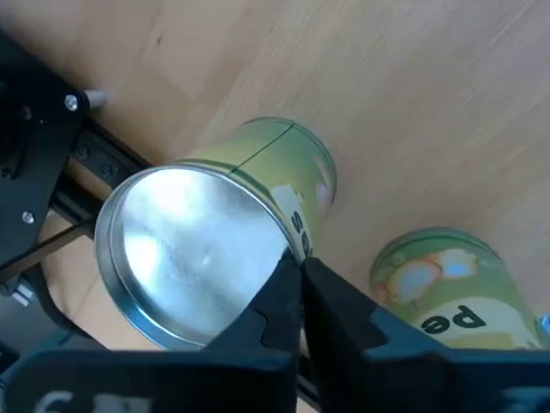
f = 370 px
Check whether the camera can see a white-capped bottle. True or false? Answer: false
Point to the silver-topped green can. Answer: column 191, row 263
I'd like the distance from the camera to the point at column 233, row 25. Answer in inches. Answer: It's about 8.7 inches away.
